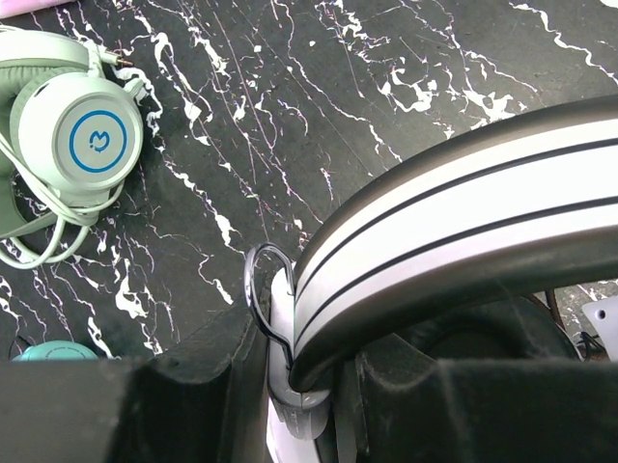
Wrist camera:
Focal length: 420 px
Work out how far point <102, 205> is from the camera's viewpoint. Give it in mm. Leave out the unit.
366

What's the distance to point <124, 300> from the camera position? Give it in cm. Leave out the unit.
40

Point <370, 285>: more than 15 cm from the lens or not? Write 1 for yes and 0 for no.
0

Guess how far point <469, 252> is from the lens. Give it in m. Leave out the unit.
0.07

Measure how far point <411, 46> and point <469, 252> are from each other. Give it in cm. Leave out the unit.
29

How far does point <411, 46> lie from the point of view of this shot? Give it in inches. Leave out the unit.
12

